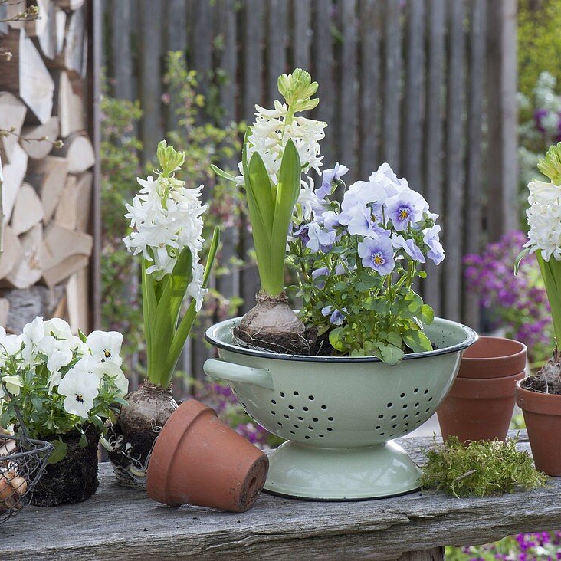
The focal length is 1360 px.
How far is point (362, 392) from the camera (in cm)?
125.4
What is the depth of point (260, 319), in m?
1.303
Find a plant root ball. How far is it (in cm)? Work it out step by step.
Location: (142, 424)
Opposite edges: (122, 466), (159, 386)
Size in the image = sqrt((159 - 122)^2 + (466 - 386)^2) = 88 px
True size ≈ 8.5 cm
Depth = focal length * true size / size in the image = 1360 * 8.5 / 88 = 131.4 cm
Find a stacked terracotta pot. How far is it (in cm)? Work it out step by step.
Location: (483, 391)
Opposite edges: (460, 441), (509, 339)
Size in the image = sqrt((509 - 460)^2 + (441 - 339)^2) = 113 px
True size ≈ 11.6 cm
Depth = focal length * true size / size in the image = 1360 * 11.6 / 113 = 139.6 cm
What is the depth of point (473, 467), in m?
1.300
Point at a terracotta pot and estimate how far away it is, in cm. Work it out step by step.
Location: (205, 462)
Opposite edges: (155, 441), (262, 487)
Size in the image = sqrt((262 - 155)^2 + (487 - 441)^2) = 116 px
True size ≈ 10.6 cm
Depth = focal length * true size / size in the image = 1360 * 10.6 / 116 = 124.3 cm
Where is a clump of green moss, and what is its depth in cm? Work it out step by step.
Location: (479, 468)
Opposite edges: (424, 467), (545, 475)
Size in the image = sqrt((545 - 424)^2 + (475 - 467)^2) = 121 px
True size ≈ 11.6 cm
Depth = focal length * true size / size in the image = 1360 * 11.6 / 121 = 130.4 cm
